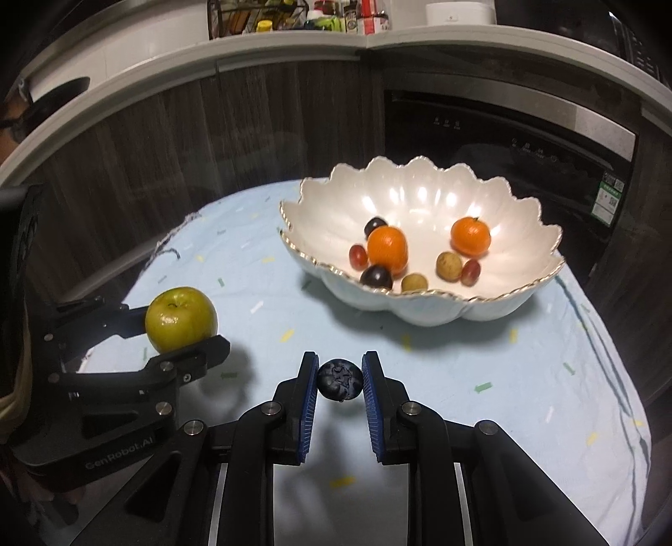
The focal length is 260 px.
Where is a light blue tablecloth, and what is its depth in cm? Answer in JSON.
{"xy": [525, 378], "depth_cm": 15.2}
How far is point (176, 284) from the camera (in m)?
0.265
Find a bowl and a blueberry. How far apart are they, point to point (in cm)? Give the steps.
Bowl: at (521, 294), depth ≈ 12.9 cm
Blueberry: at (340, 379), depth ≈ 11.1 cm
Offset in the image plane ≈ 11.6 cm
Depth offset = 12.9 - 11.1 = 1.8 cm
Distance = √(offset in the image plane² + depth offset²) = √(11.6² + 1.8²) = 11.7 cm
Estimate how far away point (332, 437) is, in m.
0.144
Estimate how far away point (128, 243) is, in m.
0.429
